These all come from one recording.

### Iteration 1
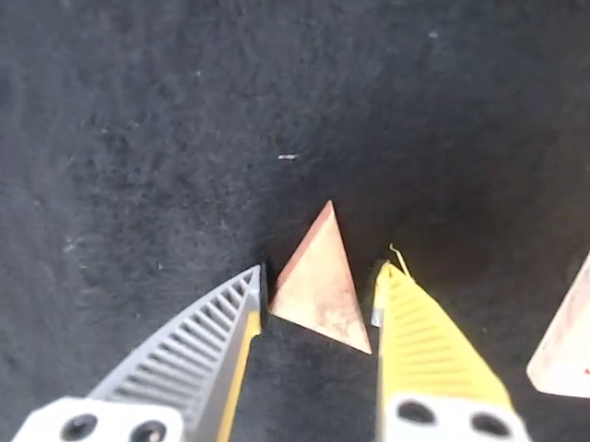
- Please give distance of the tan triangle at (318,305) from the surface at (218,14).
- Somewhere around 2.9 inches.
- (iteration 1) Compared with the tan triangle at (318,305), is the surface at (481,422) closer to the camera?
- Yes
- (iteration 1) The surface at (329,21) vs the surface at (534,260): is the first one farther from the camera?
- No

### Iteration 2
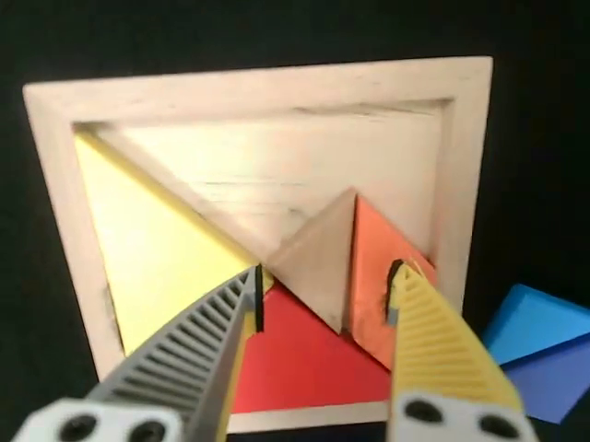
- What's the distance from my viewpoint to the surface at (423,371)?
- That's 3.4 inches.
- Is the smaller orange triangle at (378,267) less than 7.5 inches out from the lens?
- Yes
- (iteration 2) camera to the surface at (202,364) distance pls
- It's roughly 3.4 inches from the lens.
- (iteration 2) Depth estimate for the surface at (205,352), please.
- I'd estimate 3.6 inches.

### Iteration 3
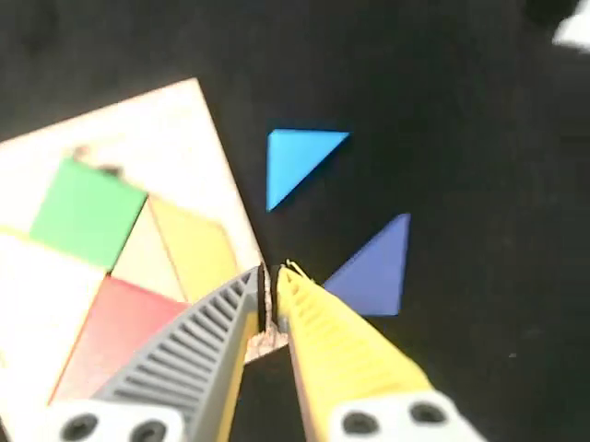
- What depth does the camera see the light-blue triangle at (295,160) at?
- Depth: 7.6 inches.
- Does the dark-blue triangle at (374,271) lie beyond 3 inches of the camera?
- Yes
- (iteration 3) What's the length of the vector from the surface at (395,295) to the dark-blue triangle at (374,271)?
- That's roughly 0.7 inches.
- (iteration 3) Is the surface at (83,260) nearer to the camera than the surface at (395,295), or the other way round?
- Closer: the surface at (83,260)
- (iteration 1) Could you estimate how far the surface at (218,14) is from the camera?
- About 3.4 inches from the camera.
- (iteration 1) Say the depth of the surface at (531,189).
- 4.1 inches, roughly.
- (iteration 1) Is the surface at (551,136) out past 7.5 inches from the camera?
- No
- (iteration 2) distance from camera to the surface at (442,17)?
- Roughly 4.5 inches from the viewpoint.
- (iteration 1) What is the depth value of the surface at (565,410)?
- I'd say 5.8 inches.
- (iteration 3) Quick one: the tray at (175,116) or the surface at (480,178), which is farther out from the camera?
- I'd go with the surface at (480,178).
